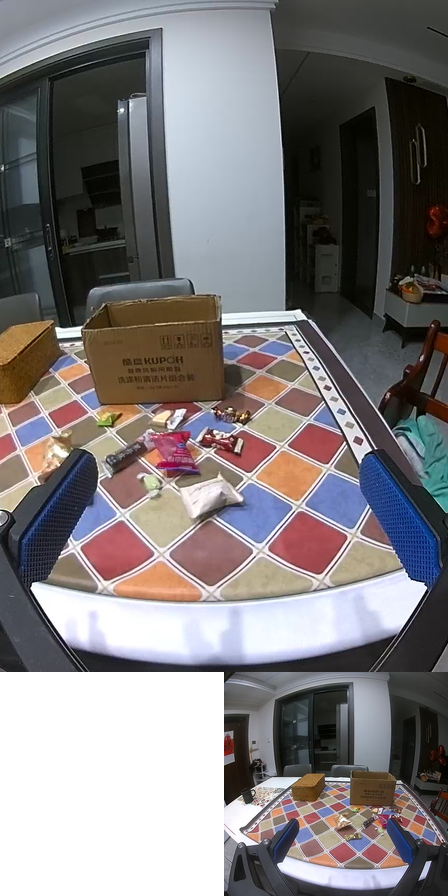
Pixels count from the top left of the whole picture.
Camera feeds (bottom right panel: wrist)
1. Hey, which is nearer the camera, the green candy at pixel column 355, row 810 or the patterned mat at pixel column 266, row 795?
The green candy
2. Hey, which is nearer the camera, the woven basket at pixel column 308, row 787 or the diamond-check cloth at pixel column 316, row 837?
The diamond-check cloth
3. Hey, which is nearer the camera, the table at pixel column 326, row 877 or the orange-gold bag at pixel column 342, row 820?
The table
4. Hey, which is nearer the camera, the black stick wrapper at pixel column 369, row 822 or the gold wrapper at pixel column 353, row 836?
The gold wrapper
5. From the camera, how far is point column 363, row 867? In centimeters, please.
23 cm
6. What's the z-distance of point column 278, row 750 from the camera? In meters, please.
1.86 m
